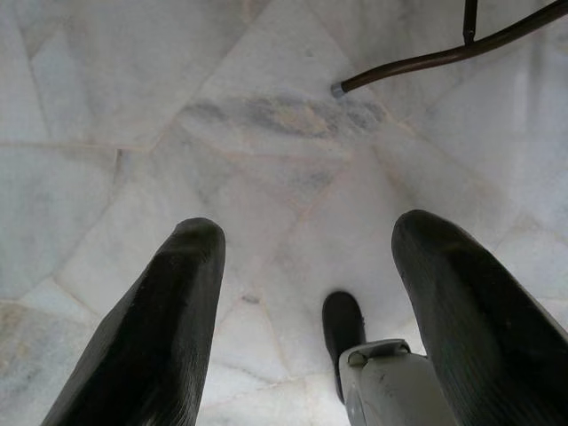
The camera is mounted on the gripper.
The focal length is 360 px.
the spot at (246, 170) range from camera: 684 mm
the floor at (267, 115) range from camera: 693 mm
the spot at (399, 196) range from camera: 662 mm
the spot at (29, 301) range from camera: 689 mm
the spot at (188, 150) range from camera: 697 mm
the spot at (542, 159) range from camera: 660 mm
